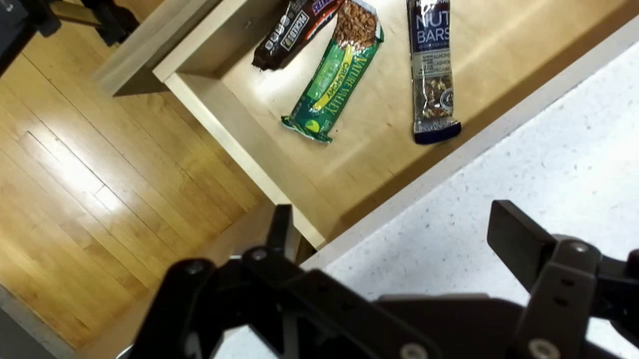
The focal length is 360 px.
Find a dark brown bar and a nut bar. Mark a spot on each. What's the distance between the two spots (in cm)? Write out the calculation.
Dark brown bar: at (294, 35), depth ≈ 33.1 cm
Nut bar: at (432, 75), depth ≈ 33.8 cm
Difference across the image ≈ 13.2 cm
Depth difference = 33.8 - 33.1 = 0.7 cm
Distance = √(difference across the image² + depth difference²) = √(13.2² + 0.7²) = 13.2 cm
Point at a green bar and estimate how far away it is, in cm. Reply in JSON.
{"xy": [334, 89], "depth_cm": 34.3}
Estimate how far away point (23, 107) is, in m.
1.117
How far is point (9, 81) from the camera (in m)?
1.097
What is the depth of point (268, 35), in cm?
33.2
